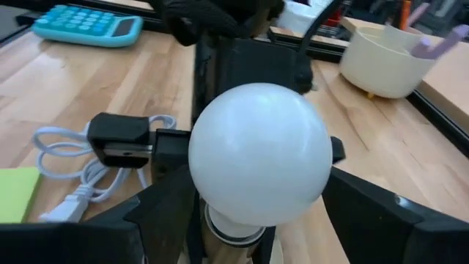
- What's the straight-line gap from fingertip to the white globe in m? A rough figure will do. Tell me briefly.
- The fingertips are 0.03 meters from the white globe.
